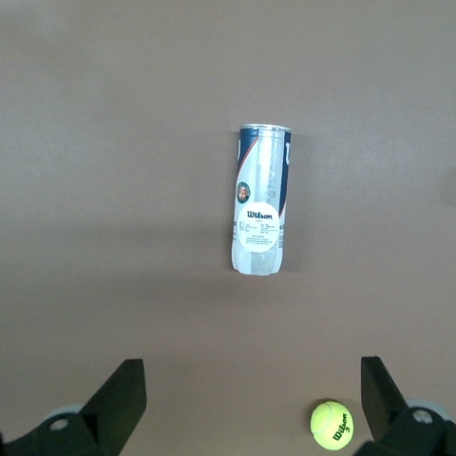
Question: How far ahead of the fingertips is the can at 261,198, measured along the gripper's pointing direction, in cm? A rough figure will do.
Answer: 35 centimeters

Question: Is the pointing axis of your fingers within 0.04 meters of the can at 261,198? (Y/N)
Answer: N

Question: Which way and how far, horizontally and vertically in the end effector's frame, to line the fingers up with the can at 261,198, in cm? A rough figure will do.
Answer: left 1 centimeter, then up 6 centimeters

